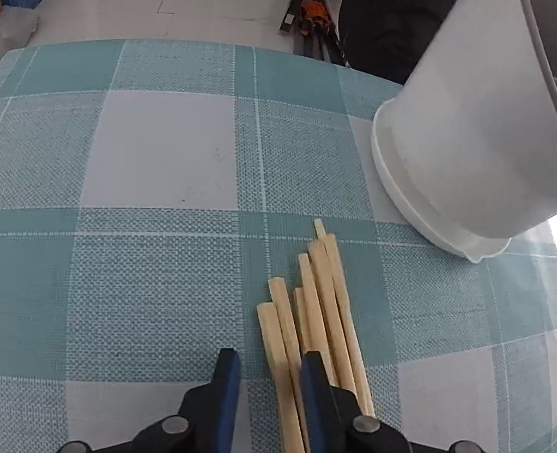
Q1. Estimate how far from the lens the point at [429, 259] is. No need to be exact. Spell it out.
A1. Seventeen centimetres.

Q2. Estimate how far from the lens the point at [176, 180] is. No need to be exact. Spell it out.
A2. Fourteen centimetres.

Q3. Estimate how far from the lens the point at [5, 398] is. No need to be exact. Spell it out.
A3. Eight centimetres.

